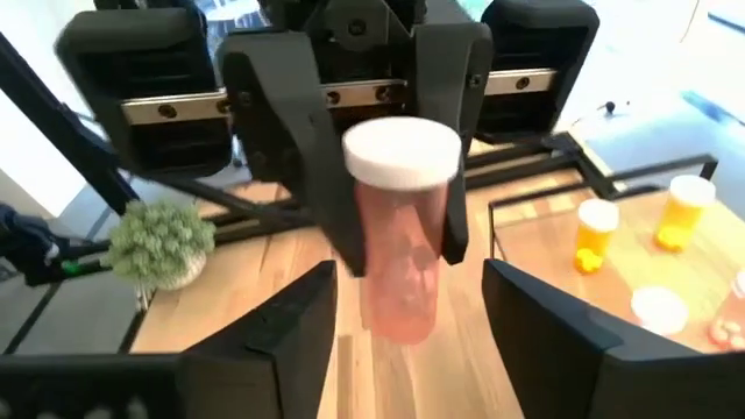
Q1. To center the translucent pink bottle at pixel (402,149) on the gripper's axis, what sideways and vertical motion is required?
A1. 0.5 cm left; 3.8 cm up

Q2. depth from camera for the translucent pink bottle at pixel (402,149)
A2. 8.8 cm

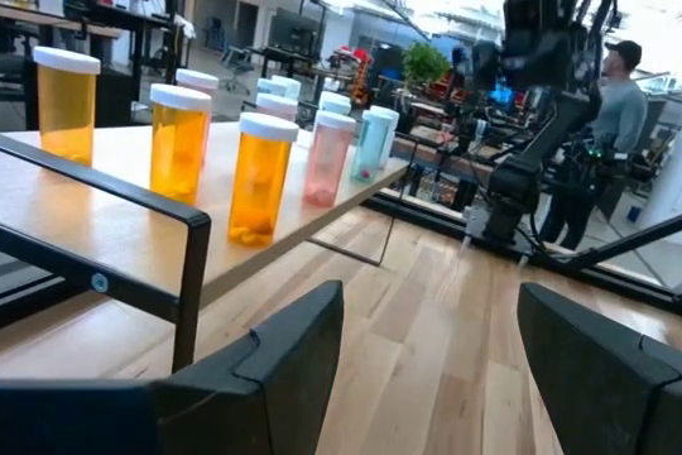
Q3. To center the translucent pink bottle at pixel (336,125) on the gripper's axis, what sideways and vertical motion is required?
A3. 5.2 cm left; 2.9 cm up

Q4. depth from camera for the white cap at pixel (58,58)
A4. 19.8 cm

